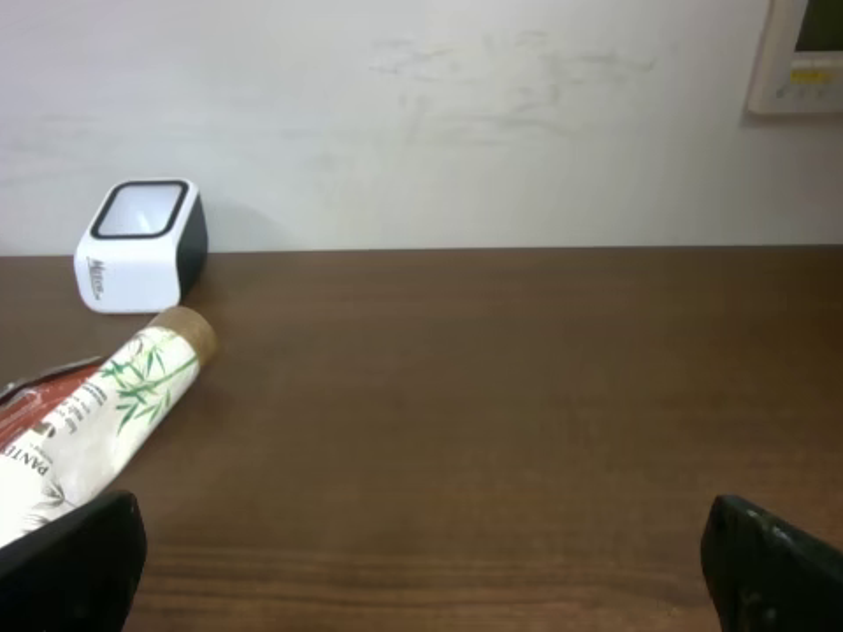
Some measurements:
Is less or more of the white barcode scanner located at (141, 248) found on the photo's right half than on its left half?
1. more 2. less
2
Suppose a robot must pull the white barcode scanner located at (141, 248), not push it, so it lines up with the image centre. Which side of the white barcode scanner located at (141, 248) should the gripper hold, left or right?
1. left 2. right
2
